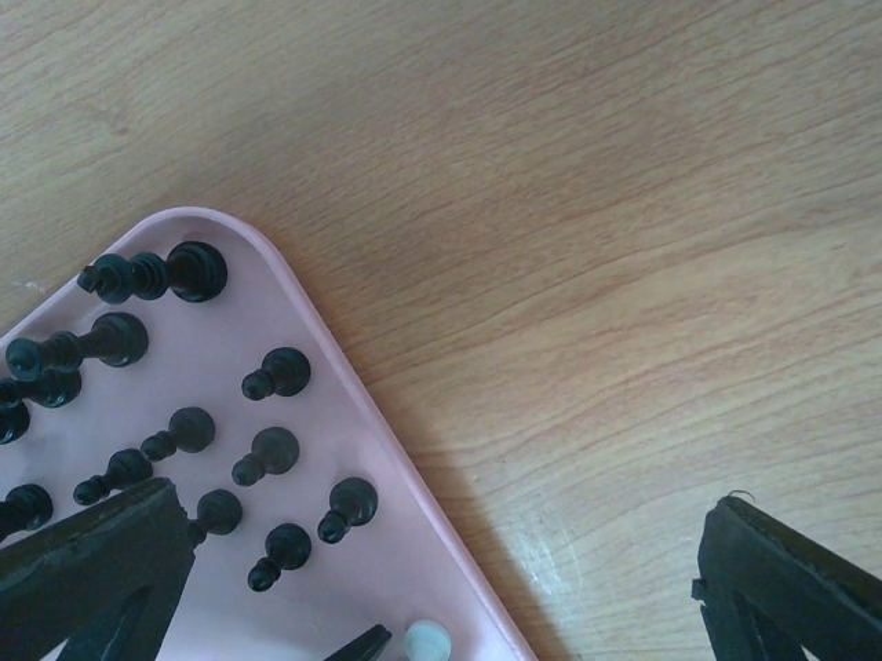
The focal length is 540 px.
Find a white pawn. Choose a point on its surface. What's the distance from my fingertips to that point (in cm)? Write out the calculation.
Where the fingertips would meet: pixel (447, 520), depth ≈ 9.5 cm
White pawn: pixel (427, 639), depth ≈ 17.3 cm
Ahead = object depth − fingertip depth = 17.3 − 9.5 = 7.8 cm
Right of the fingertips ≈ -0.6 cm
Down from the fingertips ≈ 6.6 cm
Total distance = √(ahead² + right² + down²) = √(7.8² + (-0.6)² + 6.6²) = 10.2 cm
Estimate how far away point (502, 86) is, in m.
0.149
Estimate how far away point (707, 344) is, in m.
0.149
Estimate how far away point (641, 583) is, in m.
0.164
